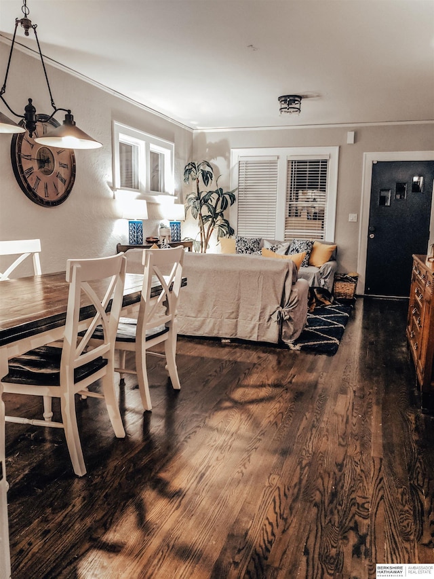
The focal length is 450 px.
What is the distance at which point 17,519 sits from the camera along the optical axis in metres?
1.70

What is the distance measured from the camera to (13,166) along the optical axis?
12.7 feet

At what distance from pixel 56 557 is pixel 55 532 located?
0.43 feet

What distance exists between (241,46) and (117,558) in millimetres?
3827

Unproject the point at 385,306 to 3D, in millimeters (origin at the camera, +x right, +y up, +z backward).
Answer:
(2342, -236, -6219)

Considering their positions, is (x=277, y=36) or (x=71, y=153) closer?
(x=277, y=36)

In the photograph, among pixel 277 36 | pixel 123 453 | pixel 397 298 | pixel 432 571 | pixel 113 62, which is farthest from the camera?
pixel 397 298

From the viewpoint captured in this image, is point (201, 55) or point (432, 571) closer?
point (432, 571)

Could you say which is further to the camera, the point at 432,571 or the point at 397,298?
the point at 397,298

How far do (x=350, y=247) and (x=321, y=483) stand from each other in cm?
561

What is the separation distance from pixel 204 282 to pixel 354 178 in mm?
3997

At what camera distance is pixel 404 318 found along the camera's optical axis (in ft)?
17.9

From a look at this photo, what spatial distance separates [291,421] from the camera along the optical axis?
260 cm

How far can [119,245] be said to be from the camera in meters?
5.48

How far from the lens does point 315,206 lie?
7258 mm

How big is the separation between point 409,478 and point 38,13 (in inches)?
151

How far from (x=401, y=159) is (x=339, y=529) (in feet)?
20.5

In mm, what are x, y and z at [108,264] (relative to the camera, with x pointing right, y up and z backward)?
(-508, 117, -2088)

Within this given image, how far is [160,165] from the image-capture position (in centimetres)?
685

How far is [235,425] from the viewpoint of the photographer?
253 cm

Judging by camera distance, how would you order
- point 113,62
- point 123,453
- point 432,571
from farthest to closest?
1. point 113,62
2. point 123,453
3. point 432,571

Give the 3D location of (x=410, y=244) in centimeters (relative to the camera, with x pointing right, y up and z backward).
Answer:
(292, 68, -676)

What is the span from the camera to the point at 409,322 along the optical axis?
401 cm
